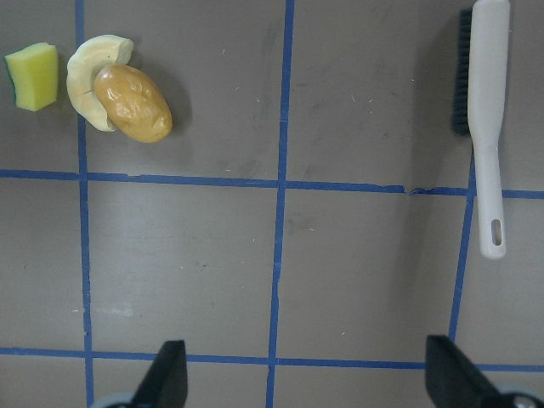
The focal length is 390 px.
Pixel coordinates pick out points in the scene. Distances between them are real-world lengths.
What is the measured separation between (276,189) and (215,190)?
0.248 feet

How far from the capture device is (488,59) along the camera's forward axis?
41.3 cm

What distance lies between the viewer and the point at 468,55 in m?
0.458

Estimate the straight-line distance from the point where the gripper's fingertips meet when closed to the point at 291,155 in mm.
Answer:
342

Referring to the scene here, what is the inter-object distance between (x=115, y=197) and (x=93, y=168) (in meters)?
0.043

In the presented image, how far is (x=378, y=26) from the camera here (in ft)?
1.495

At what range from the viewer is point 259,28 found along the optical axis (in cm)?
45.5

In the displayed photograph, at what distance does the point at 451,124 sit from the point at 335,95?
0.478 ft

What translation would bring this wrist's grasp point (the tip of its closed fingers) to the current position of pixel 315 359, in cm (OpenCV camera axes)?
(4.5, 15.0, 36.9)

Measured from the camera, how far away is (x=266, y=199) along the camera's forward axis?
490mm

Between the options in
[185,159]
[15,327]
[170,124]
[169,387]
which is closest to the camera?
[169,387]

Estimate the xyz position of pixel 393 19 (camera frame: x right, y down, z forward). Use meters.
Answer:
(0.138, -0.214, 0.454)

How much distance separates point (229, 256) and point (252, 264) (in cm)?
3.1

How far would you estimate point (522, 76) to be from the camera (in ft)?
1.532

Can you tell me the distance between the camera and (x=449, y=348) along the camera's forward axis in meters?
0.131

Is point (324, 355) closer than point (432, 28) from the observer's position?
No

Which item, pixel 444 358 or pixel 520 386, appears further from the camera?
pixel 520 386

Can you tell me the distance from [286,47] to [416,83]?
0.527 ft

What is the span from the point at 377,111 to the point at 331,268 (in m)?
0.202

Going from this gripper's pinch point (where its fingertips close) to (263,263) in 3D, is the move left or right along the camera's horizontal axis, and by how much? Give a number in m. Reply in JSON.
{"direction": "left", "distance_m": 0.025}

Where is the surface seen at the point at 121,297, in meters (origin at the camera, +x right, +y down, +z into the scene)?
(-0.196, 0.119, 0.511)

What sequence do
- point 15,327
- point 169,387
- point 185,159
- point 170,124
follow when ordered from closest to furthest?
point 169,387 → point 170,124 → point 185,159 → point 15,327

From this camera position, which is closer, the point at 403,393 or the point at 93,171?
the point at 93,171

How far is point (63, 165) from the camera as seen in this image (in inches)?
18.95

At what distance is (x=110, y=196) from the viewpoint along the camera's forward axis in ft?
1.602

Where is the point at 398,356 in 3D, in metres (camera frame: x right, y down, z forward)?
(0.168, 0.203, 0.530)

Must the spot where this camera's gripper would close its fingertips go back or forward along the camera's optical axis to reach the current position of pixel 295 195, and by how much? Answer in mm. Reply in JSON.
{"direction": "forward", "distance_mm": 329}
